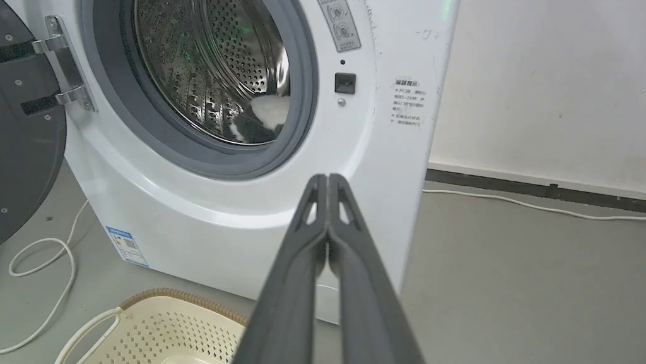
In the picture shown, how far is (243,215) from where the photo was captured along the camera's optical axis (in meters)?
0.50

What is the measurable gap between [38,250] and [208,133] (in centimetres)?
63.8

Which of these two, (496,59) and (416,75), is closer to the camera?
(416,75)

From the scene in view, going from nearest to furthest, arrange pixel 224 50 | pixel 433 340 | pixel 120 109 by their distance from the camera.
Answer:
pixel 120 109, pixel 433 340, pixel 224 50

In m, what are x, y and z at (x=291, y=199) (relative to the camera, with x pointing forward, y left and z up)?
(0.452, 0.046, -0.025)

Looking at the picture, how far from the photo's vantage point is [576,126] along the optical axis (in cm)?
75.0

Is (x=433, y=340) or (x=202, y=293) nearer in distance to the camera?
(x=433, y=340)

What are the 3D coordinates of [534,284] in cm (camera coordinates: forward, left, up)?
(67.2, -45.7, -22.0)

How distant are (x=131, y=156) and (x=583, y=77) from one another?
0.96 m

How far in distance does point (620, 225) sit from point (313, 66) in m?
0.94

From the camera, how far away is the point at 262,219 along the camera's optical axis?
1.589 feet

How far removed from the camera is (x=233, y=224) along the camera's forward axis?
1.646 feet

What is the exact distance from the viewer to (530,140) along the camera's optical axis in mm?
804

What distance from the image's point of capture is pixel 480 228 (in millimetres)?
803

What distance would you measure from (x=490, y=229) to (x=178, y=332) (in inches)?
29.19

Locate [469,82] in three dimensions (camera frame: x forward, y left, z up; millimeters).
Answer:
(774, -373, 254)

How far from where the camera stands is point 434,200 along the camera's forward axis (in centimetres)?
89.1

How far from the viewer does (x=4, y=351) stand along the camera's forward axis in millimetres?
573

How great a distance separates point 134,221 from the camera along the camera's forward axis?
590mm

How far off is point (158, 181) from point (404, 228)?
408 mm

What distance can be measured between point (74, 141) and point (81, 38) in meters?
0.19

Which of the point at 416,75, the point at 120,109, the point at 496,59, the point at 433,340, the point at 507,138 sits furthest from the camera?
the point at 507,138

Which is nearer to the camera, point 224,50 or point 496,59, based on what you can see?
point 224,50
